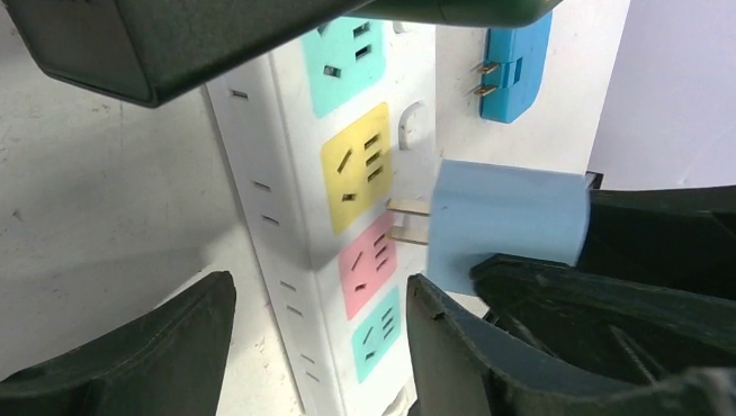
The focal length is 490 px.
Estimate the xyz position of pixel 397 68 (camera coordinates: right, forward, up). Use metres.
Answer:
(0.009, 0.158, 0.044)

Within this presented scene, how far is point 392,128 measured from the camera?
0.165 m

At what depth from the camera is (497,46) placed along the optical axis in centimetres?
27.2

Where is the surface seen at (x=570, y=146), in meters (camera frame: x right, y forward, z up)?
(0.207, 0.519, 0.063)

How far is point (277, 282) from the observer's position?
17.3 cm

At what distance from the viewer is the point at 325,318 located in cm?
17.1

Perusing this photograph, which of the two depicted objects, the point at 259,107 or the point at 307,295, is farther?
the point at 307,295

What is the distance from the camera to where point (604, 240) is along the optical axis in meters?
0.167

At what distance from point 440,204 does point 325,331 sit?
66mm

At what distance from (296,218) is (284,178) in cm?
1.4

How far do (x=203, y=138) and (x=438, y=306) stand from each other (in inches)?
3.25

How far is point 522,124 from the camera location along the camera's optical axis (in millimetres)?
372

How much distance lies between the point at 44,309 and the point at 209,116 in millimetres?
68

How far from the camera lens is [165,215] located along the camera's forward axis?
0.452ft

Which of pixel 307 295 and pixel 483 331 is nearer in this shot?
pixel 483 331

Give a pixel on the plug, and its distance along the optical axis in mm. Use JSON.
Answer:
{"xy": [508, 226], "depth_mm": 138}

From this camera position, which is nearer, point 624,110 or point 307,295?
point 307,295

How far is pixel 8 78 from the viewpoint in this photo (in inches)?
3.77
